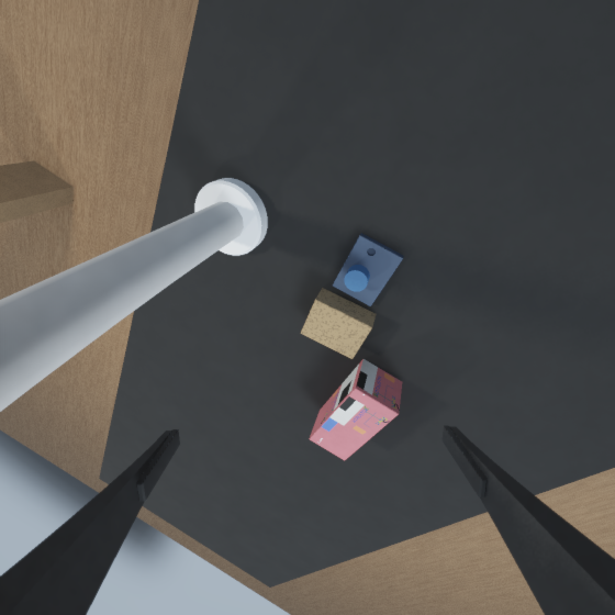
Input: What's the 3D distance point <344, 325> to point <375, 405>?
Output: approximately 11.1 cm
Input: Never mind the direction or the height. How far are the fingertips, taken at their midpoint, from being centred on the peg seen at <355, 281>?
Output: approximately 6.4 cm
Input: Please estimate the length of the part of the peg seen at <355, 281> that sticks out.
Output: approximately 1.6 cm
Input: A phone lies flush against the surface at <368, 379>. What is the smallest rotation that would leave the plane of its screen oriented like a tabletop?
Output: approximately 90°
